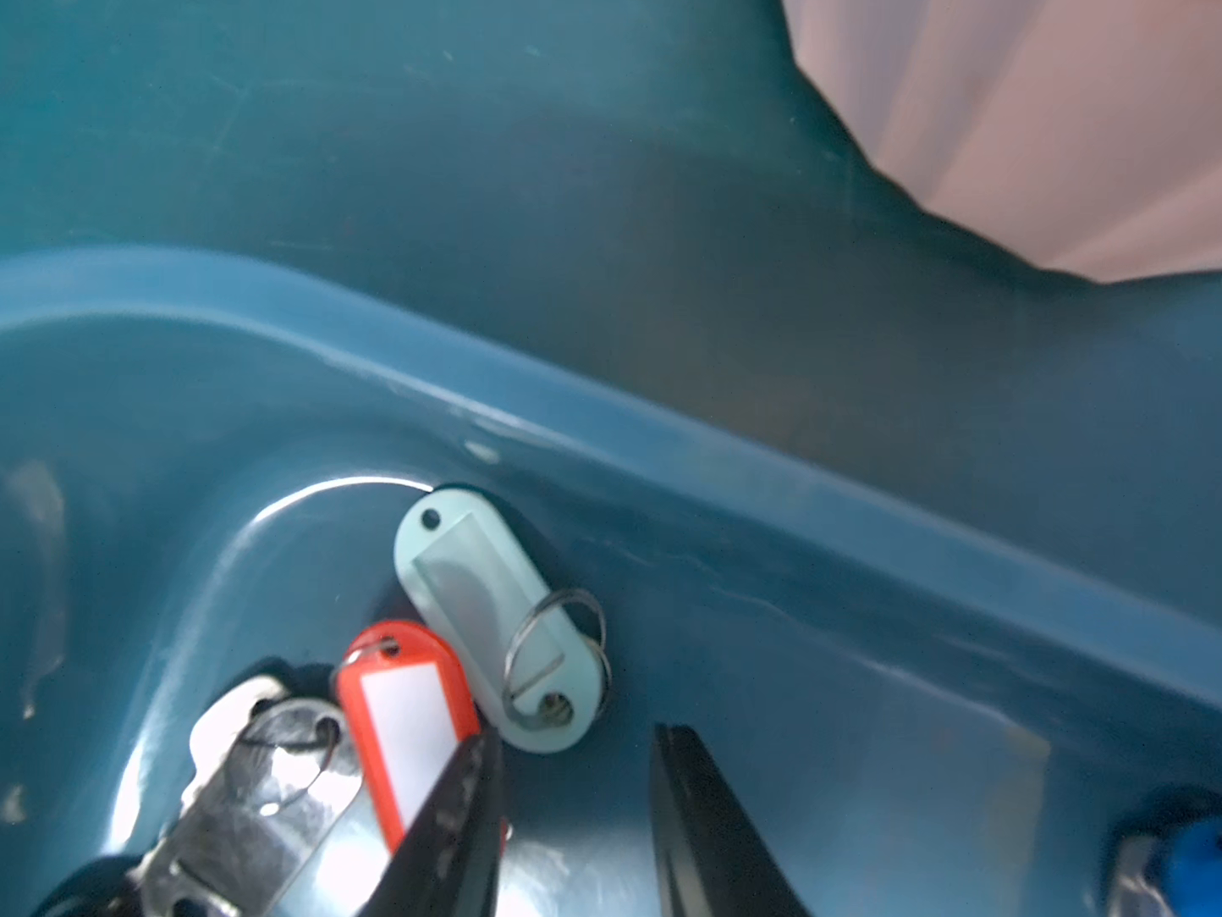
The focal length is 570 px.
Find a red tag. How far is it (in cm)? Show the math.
Pixel: (399, 682)
Edge pixels: (356, 747), (474, 710)
Apparent span = √((474 − 356)² + (747 − 710)²) = 124 px
Physical span ≈ 2.0 cm
Distance = focal length × physical span / apparent span = 570 × 2.0 / 124 = 9.2 cm
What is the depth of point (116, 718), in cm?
10.1
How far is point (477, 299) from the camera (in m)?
0.11
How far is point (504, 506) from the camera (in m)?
0.11
